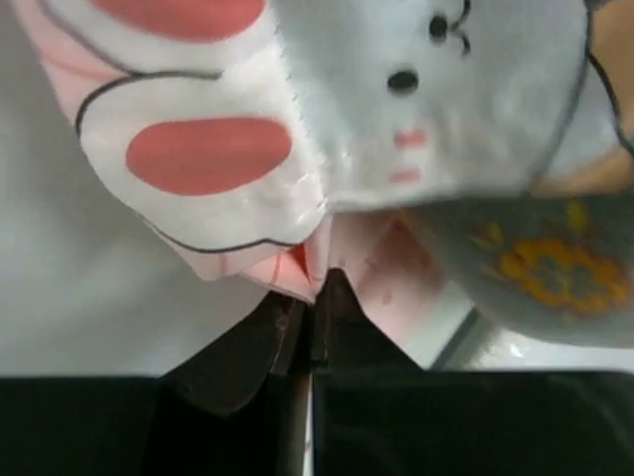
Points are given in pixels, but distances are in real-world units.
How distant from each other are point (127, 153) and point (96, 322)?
0.071m

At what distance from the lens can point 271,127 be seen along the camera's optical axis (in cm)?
8.3

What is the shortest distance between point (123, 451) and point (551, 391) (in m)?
0.025

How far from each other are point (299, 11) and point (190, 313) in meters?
0.102

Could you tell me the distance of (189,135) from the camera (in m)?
0.083

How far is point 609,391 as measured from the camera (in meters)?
0.034

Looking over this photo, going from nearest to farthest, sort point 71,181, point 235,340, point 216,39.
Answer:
point 216,39, point 235,340, point 71,181

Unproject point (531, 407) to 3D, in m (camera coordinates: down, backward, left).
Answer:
(0.010, -0.033, -0.012)

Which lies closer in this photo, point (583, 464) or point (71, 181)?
point (583, 464)

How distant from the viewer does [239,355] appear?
0.090 meters

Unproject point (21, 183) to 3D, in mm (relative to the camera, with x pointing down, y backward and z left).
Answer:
(-11, -119, 60)

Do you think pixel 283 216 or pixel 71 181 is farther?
pixel 71 181

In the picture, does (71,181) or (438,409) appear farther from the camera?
(71,181)

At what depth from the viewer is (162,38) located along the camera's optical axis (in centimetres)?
7.4

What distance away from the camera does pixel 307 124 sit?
84mm

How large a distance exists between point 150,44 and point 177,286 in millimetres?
87

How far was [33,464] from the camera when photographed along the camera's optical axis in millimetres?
32

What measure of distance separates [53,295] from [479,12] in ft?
0.356

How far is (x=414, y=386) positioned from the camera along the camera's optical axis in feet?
0.112

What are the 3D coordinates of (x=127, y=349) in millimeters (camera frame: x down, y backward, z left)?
(28, -151, 48)

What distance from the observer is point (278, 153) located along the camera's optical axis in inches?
3.35

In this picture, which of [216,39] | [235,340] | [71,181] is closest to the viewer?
[216,39]
